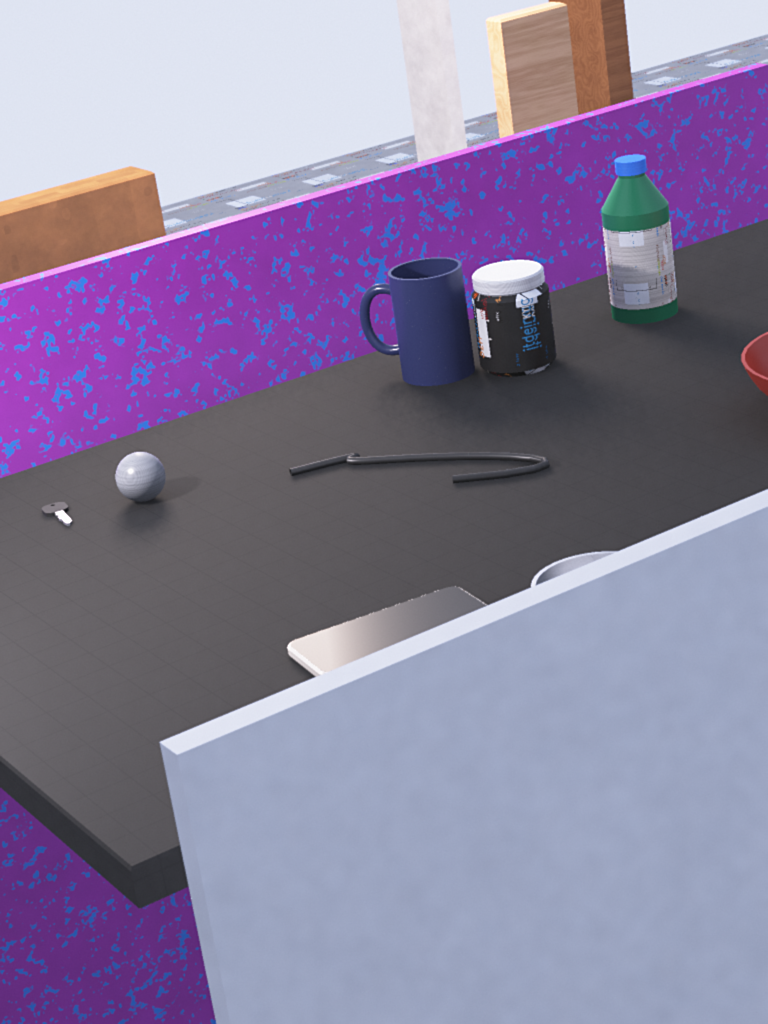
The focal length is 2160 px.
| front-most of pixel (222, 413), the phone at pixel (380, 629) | The phone at pixel (380, 629). |
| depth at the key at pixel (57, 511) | 1.9 meters. |
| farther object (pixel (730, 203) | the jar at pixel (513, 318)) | Pixel (730, 203). |
